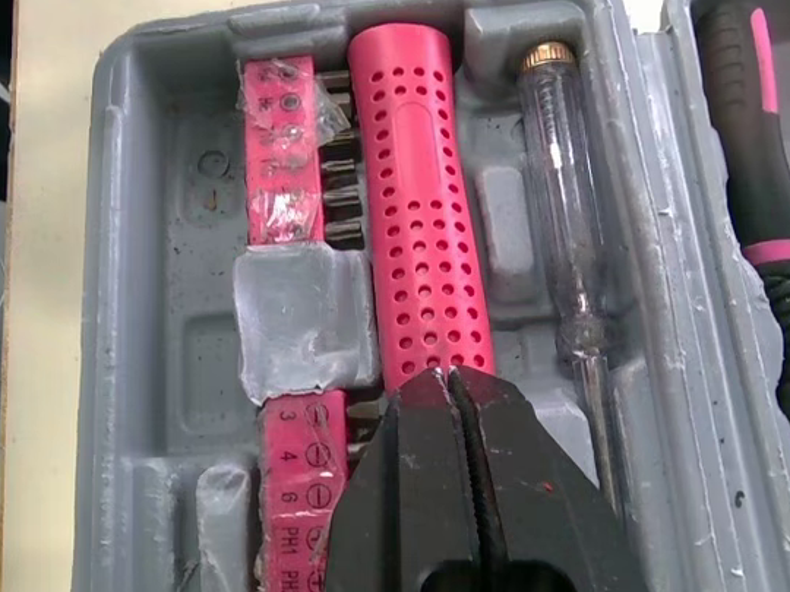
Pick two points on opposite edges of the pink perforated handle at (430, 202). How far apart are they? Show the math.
Real span: about 2.0 cm
Endpoints: (368, 210), (466, 199)
Span in the image = sqrt((466 - 368)^2 + (210 - 199)^2) = 99 px
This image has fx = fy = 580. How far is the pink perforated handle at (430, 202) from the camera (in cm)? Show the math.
Depth = focal length * real span / span in the image = 580 * 2.0 / 99 = 11.7 cm
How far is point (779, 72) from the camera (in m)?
0.13
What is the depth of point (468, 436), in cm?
7.9
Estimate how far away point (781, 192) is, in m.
0.11
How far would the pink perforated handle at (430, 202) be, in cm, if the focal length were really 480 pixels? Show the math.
Depth = focal length * real span / span in the image = 480 * 2.0 / 99 = 9.7 cm
